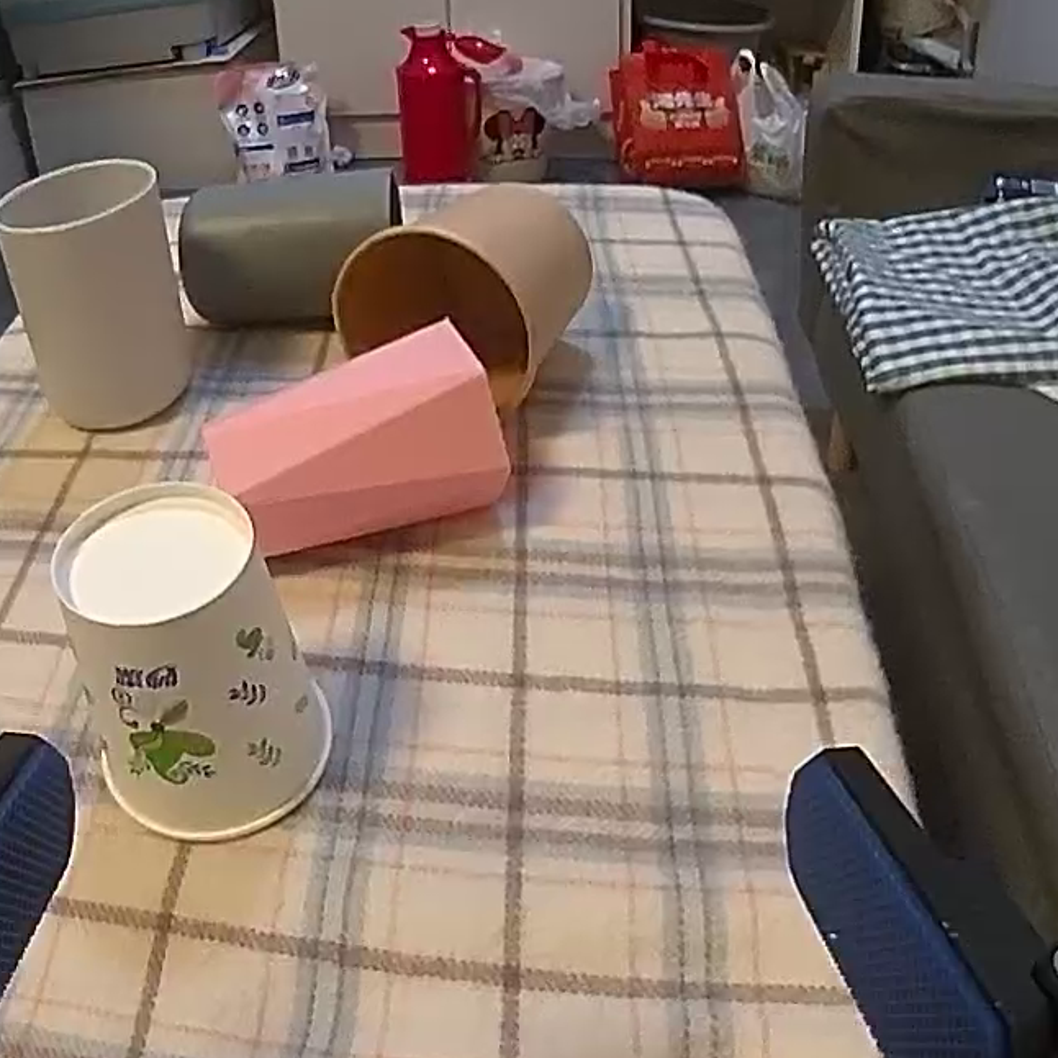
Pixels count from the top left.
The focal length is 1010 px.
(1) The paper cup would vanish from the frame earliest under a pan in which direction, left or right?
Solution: right
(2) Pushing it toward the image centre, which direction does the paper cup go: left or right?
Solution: right
